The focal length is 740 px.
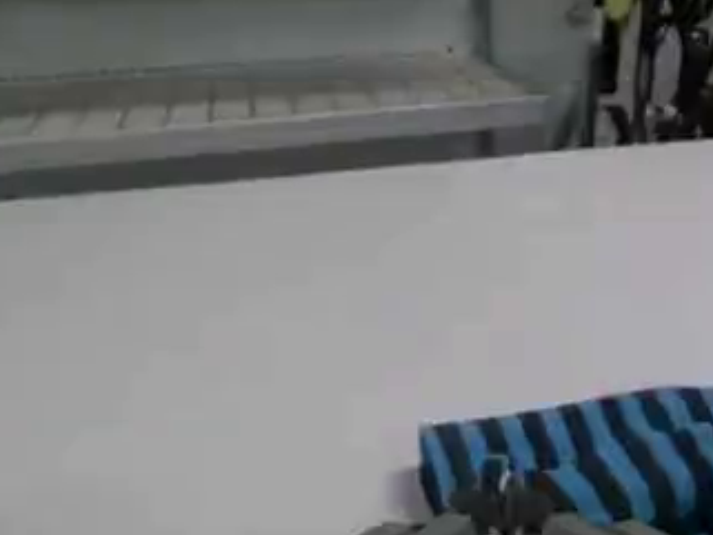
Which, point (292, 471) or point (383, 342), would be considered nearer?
point (292, 471)

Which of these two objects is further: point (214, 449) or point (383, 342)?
point (383, 342)

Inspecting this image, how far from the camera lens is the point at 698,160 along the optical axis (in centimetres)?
59.3

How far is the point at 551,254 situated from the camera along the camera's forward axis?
44.2 cm

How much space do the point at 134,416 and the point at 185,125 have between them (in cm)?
75.6

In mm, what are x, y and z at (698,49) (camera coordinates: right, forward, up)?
(519, 1077, 332)

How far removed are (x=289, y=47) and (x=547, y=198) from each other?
3.020 ft

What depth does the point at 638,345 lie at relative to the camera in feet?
1.12

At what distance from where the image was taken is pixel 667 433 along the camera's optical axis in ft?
0.82

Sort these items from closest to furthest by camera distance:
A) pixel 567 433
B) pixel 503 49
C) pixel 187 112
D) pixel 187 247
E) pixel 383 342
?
1. pixel 567 433
2. pixel 383 342
3. pixel 187 247
4. pixel 187 112
5. pixel 503 49

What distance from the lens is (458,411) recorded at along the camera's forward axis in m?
0.31

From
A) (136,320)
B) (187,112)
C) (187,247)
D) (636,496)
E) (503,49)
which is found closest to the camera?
(636,496)

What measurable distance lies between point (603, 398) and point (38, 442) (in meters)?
0.23

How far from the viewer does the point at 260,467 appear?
11.22 inches

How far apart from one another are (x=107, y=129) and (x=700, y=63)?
0.86 m

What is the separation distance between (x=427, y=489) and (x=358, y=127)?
82.2cm

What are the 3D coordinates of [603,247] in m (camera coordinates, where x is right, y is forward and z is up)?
(0.155, 0.447, 0.013)

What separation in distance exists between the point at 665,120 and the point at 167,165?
0.85 meters

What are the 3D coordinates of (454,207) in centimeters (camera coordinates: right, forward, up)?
(7.1, 52.4, 4.2)

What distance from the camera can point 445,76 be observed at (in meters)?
1.23

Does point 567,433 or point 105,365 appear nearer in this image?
point 567,433

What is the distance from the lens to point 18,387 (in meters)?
0.35

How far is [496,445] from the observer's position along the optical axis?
0.27 meters
